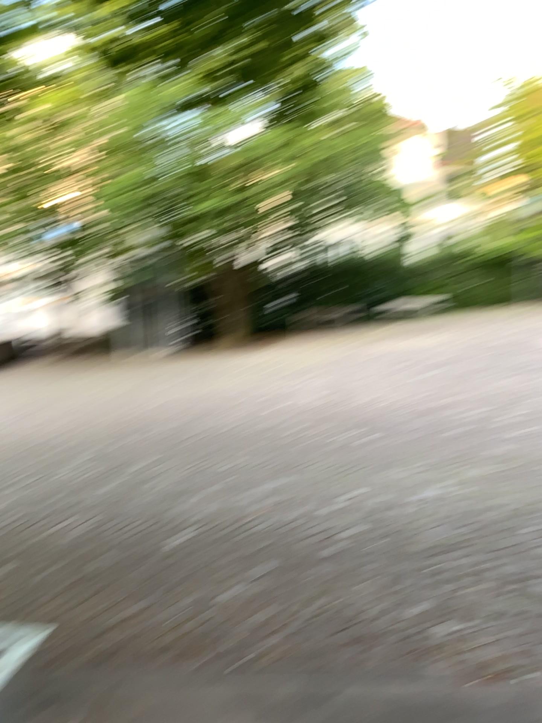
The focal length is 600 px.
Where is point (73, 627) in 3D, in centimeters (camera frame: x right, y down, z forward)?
(-105, 141, 318)

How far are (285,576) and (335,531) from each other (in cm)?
69

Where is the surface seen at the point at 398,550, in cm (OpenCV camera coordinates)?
(79, 120, 377)

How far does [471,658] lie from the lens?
2.63 m

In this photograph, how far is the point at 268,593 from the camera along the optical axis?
11.2 ft

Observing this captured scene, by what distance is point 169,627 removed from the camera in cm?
311

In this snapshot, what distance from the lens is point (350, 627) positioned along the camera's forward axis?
117 inches

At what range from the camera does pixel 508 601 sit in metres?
3.10

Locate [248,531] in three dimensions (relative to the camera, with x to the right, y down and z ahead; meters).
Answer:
(-0.17, 1.23, 4.32)

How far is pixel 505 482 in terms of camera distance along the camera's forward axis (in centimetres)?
467

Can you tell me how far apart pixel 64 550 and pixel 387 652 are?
8.44ft

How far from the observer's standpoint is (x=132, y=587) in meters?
3.62

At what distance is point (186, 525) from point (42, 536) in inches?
45.3

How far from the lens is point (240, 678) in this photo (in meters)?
2.56

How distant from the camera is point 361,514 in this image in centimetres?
441
